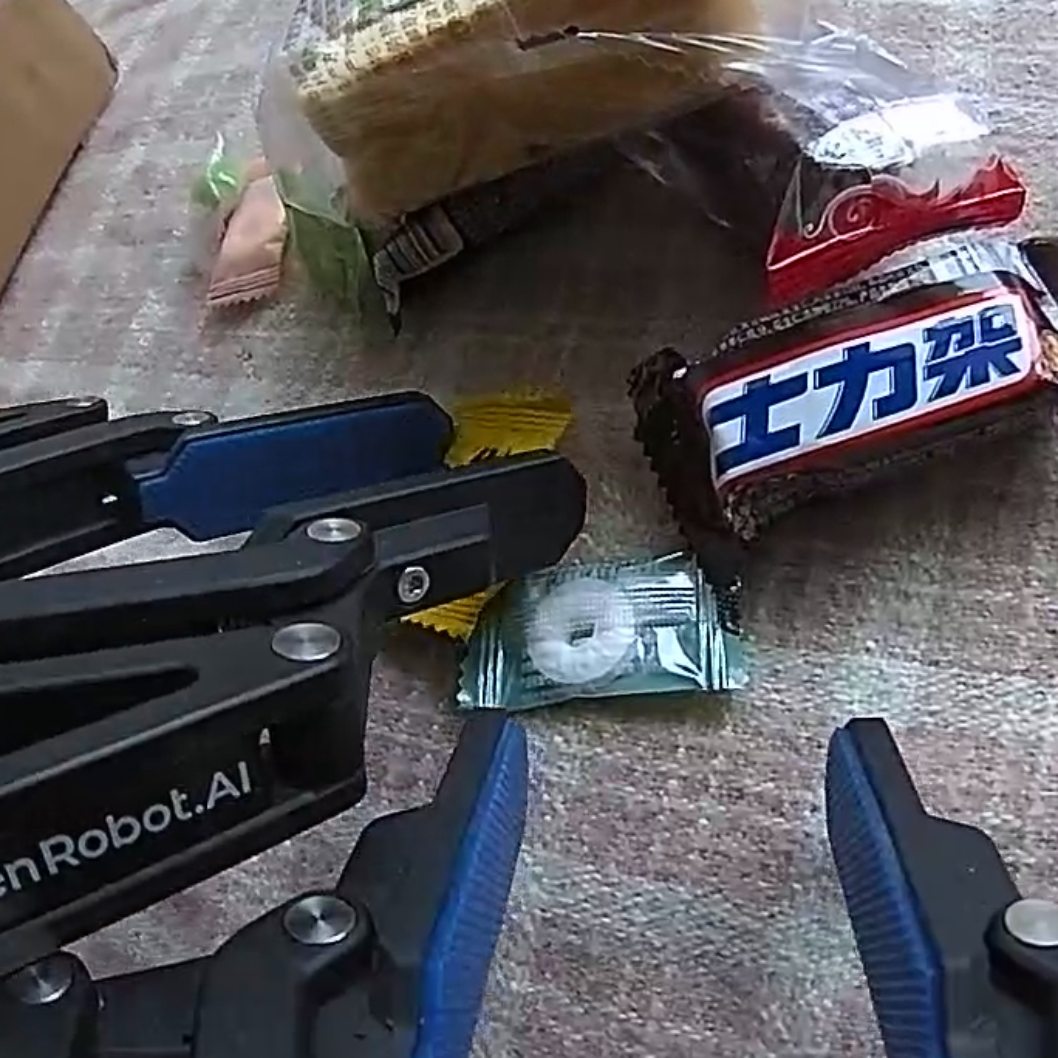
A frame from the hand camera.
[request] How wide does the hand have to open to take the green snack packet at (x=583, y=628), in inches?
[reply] Approximately 0.9 inches.
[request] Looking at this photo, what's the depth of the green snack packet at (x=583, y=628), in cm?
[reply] Approximately 15.0 centimeters.
